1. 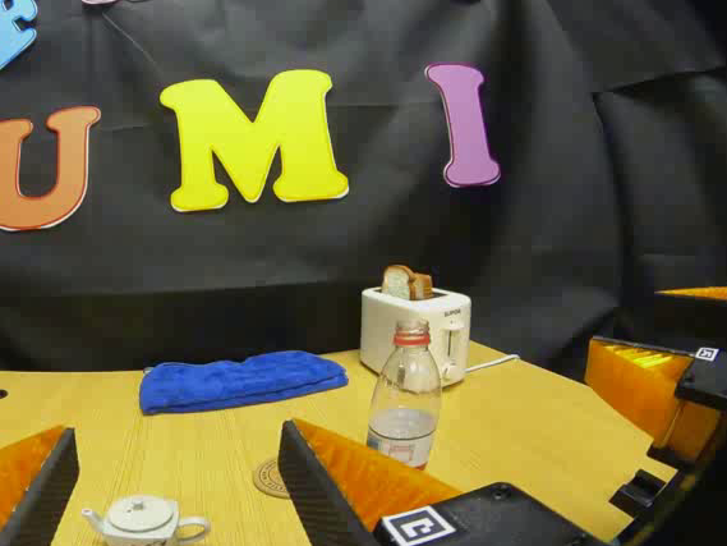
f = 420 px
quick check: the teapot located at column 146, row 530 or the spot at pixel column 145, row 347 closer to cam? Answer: The teapot located at column 146, row 530.
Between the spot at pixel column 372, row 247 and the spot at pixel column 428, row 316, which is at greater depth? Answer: The spot at pixel column 372, row 247.
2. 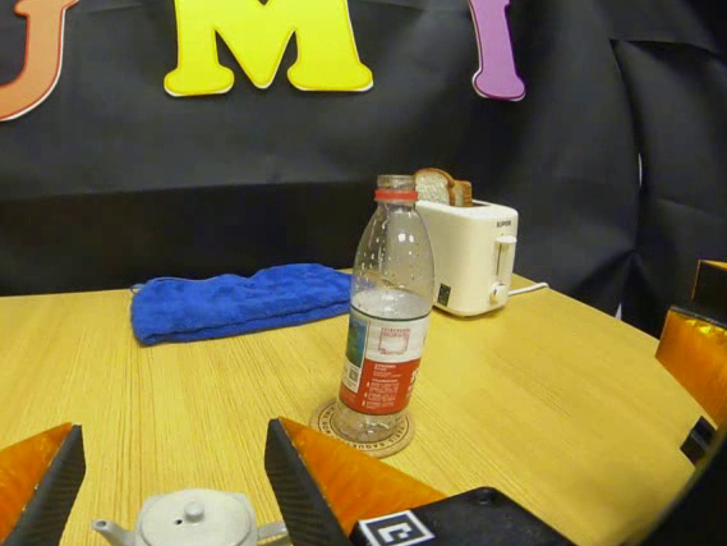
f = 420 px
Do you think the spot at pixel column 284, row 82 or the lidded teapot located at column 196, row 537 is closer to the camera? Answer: The lidded teapot located at column 196, row 537.
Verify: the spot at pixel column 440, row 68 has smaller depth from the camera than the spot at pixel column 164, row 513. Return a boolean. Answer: False
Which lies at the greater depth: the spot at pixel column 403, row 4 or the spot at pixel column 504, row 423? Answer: The spot at pixel column 403, row 4.
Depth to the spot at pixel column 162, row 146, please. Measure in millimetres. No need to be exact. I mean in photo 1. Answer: About 661 mm.
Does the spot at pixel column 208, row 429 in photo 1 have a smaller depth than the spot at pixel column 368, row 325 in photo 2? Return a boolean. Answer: False
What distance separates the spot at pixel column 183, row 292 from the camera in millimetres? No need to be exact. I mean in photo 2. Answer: About 510 mm.
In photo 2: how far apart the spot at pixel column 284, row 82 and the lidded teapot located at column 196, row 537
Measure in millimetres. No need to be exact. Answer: About 637 mm.
